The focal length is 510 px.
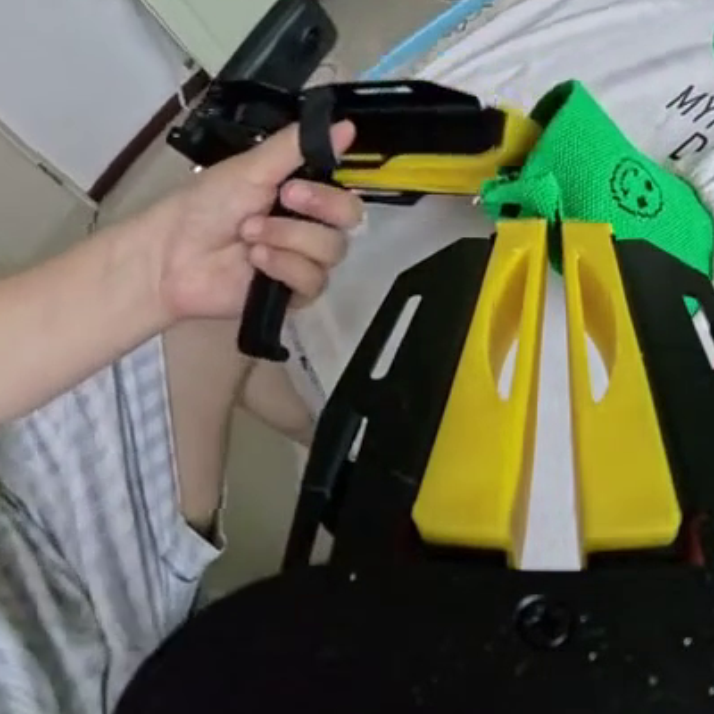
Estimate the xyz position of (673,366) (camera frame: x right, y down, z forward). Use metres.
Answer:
(0.050, 0.003, 0.071)

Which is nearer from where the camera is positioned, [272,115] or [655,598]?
[655,598]

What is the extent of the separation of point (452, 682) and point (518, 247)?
0.275 feet

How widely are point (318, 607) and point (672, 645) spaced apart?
0.127ft

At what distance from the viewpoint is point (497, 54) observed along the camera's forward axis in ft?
1.237

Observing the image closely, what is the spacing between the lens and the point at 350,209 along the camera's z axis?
0.226m

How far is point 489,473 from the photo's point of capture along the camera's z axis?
2.76 inches

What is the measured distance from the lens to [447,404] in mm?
80

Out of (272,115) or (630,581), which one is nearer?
(630,581)

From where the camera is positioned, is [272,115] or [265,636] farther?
[272,115]

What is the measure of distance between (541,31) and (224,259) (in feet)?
1.080

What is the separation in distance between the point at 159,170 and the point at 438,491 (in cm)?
244.5

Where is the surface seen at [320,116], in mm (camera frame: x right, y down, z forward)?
(-21, -99, 206)

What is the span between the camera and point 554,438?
9.64 inches

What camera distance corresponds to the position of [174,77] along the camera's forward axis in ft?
7.402

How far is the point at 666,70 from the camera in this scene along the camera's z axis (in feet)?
0.870

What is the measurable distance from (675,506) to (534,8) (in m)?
0.486

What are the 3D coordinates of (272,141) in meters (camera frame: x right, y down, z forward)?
(-0.042, -0.091, 0.218)

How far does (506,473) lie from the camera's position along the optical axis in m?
0.069

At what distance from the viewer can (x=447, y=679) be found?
0.049 m
